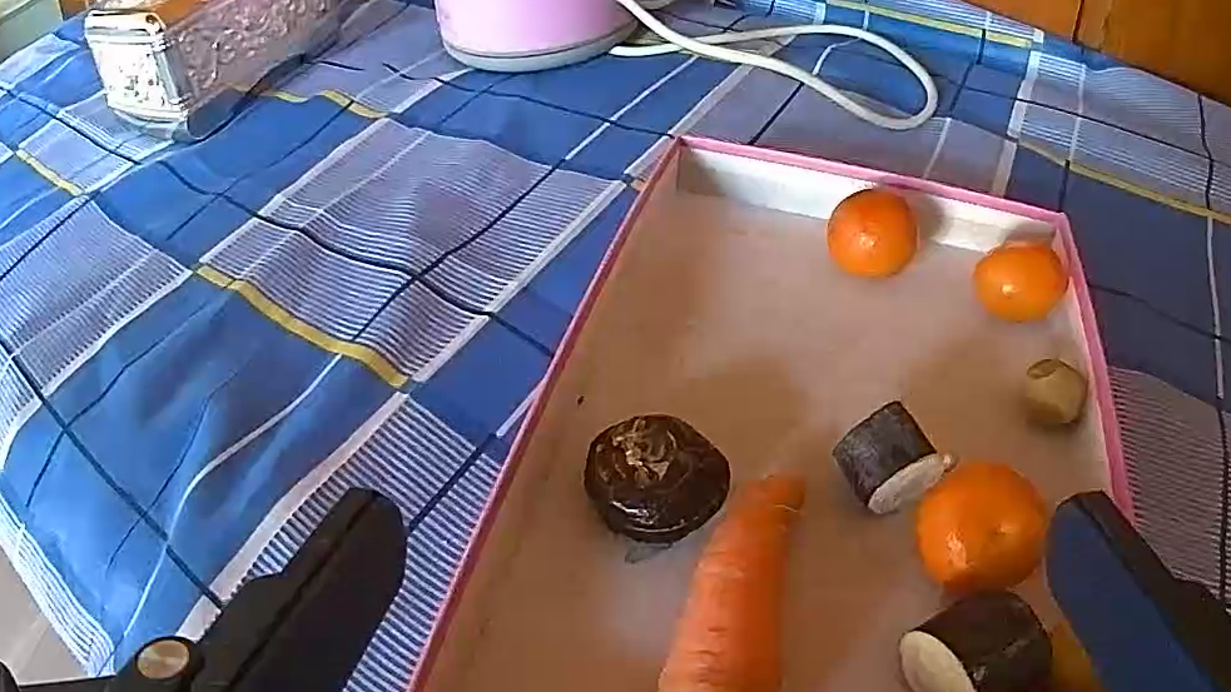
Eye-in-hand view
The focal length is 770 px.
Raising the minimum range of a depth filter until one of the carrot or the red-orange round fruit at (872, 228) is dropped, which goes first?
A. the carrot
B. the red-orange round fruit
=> A
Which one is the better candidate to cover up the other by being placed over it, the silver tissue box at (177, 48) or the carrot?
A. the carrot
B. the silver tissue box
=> B
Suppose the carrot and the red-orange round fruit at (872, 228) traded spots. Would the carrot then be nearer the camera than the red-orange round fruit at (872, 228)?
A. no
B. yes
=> A
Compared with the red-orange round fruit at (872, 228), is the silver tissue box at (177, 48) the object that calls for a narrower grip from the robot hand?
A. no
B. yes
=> A
